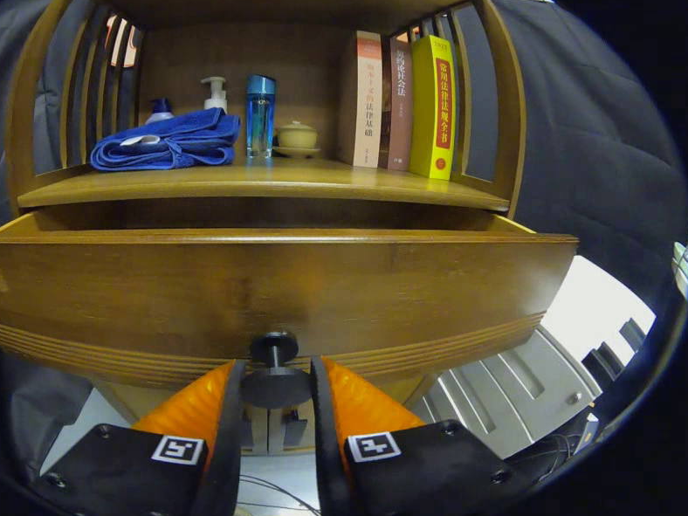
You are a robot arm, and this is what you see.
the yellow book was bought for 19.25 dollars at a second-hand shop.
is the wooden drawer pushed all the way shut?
no, it's open

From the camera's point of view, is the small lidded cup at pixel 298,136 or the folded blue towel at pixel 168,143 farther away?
The small lidded cup

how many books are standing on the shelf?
three books

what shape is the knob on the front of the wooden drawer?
it's round, like a disc.

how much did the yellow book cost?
19.25 dollars

